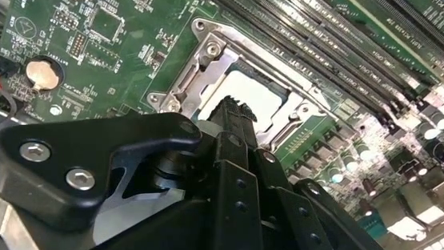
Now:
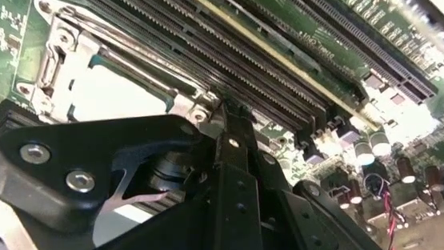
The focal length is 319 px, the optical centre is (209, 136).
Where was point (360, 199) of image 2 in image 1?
[426, 170]
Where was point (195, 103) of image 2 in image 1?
[304, 98]
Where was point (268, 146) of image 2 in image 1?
[352, 132]
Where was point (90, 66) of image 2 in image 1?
[225, 73]
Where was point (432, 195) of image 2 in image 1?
out of view
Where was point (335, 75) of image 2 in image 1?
[411, 68]
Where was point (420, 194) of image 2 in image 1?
out of view
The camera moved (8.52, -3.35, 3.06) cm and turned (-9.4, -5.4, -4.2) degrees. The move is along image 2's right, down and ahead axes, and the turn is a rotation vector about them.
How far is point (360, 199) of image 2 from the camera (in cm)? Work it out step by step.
Same point in image 1: (426, 170)
Lens distortion: small
With the camera's turn undone = (426, 170) rotated by (9.4, 5.4, 4.2) degrees = (470, 136)
Parallax in x = 470 - 360 = 110 px
Pixels from centre = 470 - 209 = 261 px
Depth = (focal length × move right - pixels from centre × move ahead) / parallax = (319 × 8.52 - 261 × 3.06) / 110 = (2717.88 - 798.66) / 110 = 1919.22 / 110 = 17.4 cm
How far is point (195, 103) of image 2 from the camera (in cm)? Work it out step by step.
Same point in image 1: (304, 98)
Lens distortion: small
With the camera's turn undone = (304, 98) rotated by (9.4, 5.4, 4.2) degrees = (346, 50)
Parallax in x = 346 - 195 = 151 px
Pixels from centre = 346 - 209 = 137 px
Depth = (focal length × move right - pixels from centre × move ahead) / parallax = (319 × 8.52 - 137 × 3.06) / 151 = (2717.88 - 419.22) / 151 = 2298.66 / 151 = 15.2 cm
